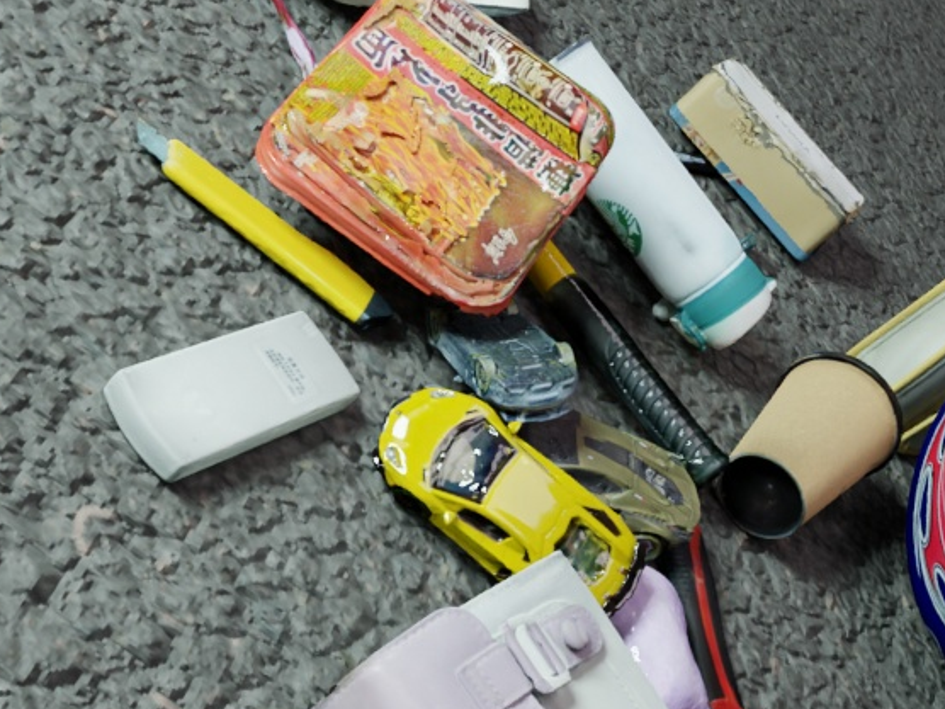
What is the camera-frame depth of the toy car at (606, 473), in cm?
87.7
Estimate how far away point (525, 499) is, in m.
0.778
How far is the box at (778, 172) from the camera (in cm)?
127.7
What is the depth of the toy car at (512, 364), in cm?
86.5
